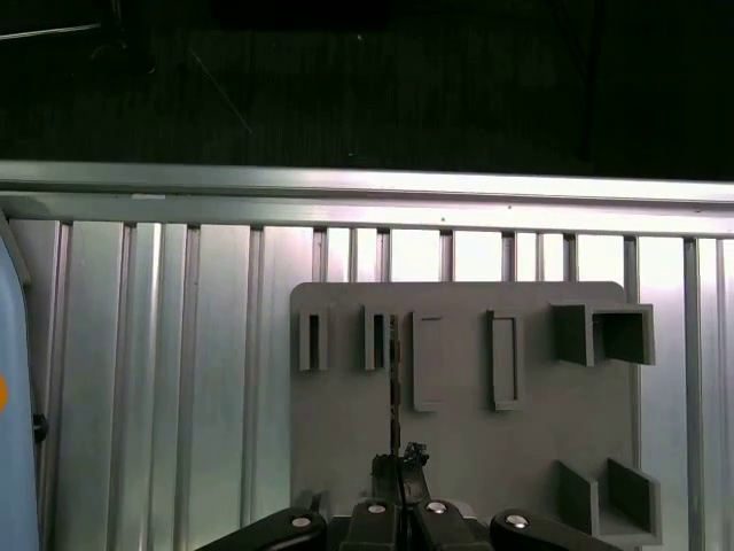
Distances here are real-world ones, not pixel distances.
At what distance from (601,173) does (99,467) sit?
116.7cm

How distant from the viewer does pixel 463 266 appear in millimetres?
283

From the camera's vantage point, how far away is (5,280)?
0.243 metres

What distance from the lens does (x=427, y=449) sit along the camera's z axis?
27.1cm

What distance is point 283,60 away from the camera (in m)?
1.090

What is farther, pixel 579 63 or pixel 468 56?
pixel 468 56

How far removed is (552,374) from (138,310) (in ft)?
0.839

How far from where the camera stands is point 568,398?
275mm

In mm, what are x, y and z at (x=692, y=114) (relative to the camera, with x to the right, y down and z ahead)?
(806, -412, 1113)

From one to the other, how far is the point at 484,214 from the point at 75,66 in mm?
1204

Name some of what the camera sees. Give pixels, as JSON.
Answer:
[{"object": "ram", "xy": [393, 378]}]

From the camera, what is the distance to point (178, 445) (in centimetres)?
27.3

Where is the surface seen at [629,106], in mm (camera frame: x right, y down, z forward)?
(646, -430, 1108)

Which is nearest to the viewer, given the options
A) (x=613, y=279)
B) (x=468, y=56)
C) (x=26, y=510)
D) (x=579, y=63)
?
(x=26, y=510)

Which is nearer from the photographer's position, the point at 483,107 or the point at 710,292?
the point at 710,292

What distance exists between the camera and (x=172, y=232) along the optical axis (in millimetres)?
279

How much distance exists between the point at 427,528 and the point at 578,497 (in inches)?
7.29

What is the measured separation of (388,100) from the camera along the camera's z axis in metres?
1.091
